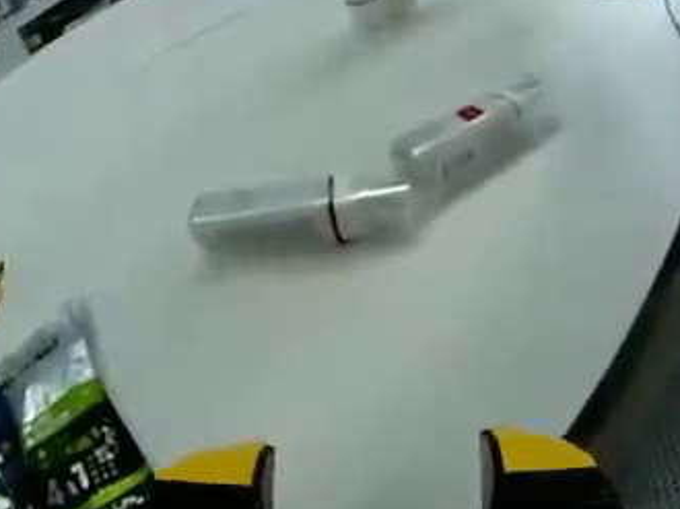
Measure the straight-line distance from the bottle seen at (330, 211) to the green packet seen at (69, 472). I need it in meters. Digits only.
0.19
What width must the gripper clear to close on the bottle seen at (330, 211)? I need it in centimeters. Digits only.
3
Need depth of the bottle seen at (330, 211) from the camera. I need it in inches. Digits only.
8
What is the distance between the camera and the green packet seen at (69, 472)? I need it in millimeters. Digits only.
154
